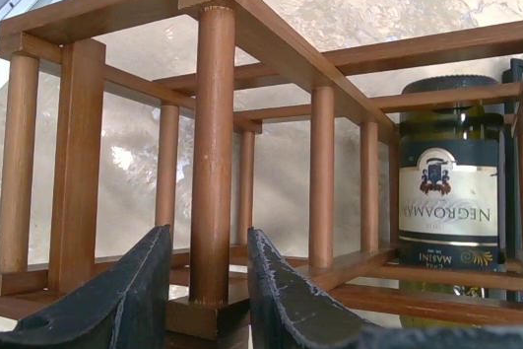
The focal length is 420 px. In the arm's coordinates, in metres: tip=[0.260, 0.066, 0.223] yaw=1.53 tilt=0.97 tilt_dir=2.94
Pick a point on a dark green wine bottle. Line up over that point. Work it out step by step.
Dark green wine bottle: pixel (449, 233)
Spot straight below the gripper: (208, 234)
Gap right in the image ≈ 0.198 m
Gap up in the image ≈ -0.006 m
Image right, in the arm's axes = (cos(yaw), sin(yaw)) = (cos(1.53), sin(1.53)) = (0.041, 0.999)
Image up, in the arm's axes = (-sin(yaw), cos(yaw)) = (-0.999, 0.041)
Move = gap right × image right + gap up × image up = 0.198 × (0.041, 0.999) + (-0.006) × (-0.999, 0.041) = (0.014, 0.198) m
Goal = tip + move = (0.260, 0.066) + (0.014, 0.198) = (0.274, 0.264) m
Distance to move = √(0.014² + 0.198²) = 0.198 m
Lined up before moving (within 0.02 m)? 0.198 ≥ 0.02, so no
